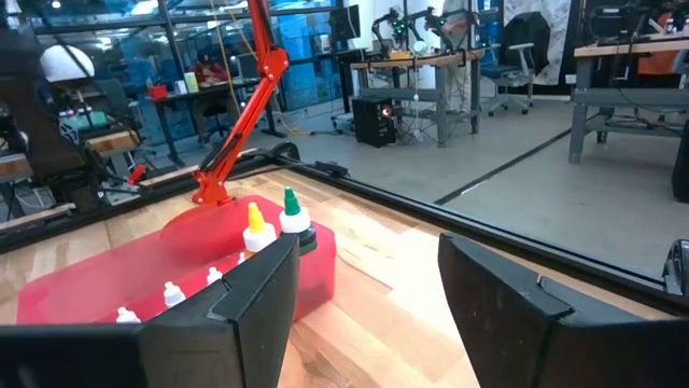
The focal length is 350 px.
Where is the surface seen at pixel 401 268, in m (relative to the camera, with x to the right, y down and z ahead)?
(0.064, 0.082, 0.387)

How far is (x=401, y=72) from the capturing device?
3614 millimetres

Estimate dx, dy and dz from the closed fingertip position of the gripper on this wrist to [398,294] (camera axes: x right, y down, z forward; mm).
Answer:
(45, 81, 239)

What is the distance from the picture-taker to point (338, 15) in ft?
12.182

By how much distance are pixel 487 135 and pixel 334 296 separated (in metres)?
3.471

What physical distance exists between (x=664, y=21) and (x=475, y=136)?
62.01 inches

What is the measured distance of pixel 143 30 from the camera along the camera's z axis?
3.463 m

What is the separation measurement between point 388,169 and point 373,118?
2.600 feet

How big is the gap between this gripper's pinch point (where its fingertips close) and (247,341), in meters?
0.054

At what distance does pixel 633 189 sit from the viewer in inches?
82.85

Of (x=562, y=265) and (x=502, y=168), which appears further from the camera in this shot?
(x=502, y=168)

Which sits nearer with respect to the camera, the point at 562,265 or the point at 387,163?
the point at 562,265

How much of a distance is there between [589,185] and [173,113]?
3.689m

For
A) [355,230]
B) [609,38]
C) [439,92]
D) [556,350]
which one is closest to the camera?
[556,350]

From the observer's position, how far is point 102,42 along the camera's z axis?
337.0cm

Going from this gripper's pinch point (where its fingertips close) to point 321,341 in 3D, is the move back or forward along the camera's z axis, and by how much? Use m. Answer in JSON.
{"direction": "forward", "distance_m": 0.198}

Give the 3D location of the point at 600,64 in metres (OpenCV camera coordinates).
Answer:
(1.830, -0.929, 2.462)

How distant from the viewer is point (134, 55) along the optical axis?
348.0cm

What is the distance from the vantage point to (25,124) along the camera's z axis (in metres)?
0.510

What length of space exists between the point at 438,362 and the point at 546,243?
0.660ft

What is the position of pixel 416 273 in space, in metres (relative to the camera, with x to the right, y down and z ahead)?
(0.079, 0.084, 0.378)

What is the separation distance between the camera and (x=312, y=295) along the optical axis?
33.6cm

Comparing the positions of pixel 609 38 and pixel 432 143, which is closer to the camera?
pixel 609 38

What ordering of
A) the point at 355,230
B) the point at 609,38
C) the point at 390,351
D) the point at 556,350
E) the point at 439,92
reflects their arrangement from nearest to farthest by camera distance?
the point at 556,350
the point at 390,351
the point at 355,230
the point at 609,38
the point at 439,92

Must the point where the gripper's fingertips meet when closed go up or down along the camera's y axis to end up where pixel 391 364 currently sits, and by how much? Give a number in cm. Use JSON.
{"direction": "down", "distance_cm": 11.6}

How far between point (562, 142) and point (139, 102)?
4077mm

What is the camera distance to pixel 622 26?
2.202m
